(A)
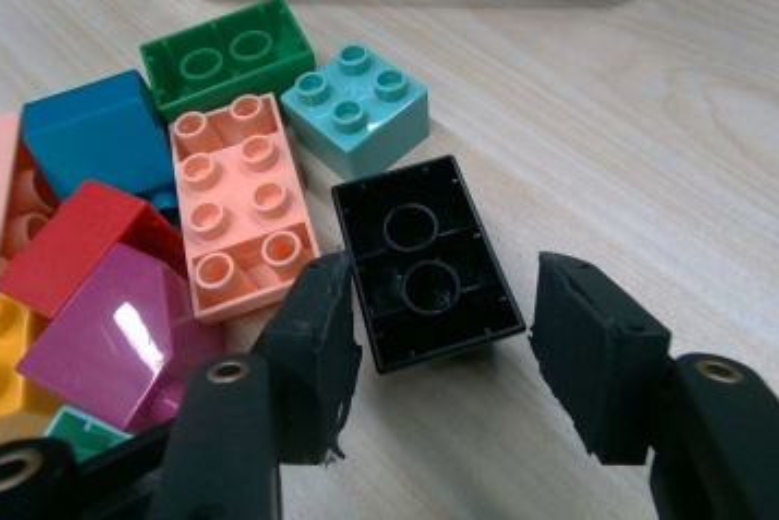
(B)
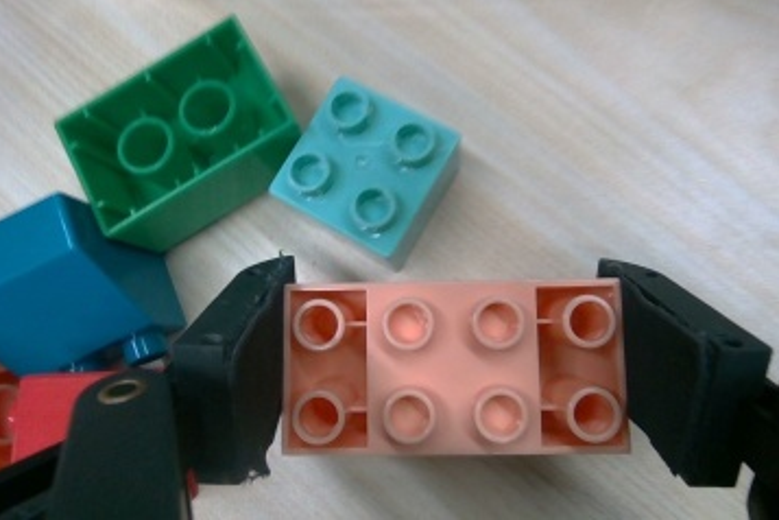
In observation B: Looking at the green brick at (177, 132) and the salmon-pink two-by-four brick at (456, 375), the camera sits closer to the salmon-pink two-by-four brick.
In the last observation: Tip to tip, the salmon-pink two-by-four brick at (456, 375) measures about 6 centimeters.
